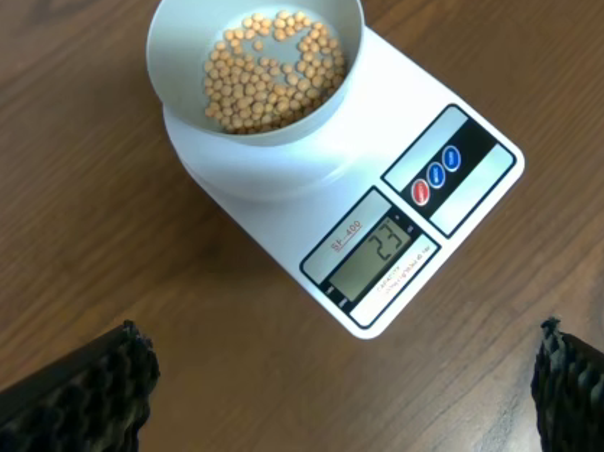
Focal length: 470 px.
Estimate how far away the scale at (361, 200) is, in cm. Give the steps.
Actual span ~ 15.1 cm
Edges: (255, 239), (416, 64)
Span in the image = sqrt((416 - 255)**2 + (239 - 64)**2) = 238 px
Depth = focal length * actual span / span in the image = 470 * 15.1 / 238 = 29.8 cm
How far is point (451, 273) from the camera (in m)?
0.29
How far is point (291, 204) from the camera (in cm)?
28.7
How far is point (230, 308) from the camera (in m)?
0.30
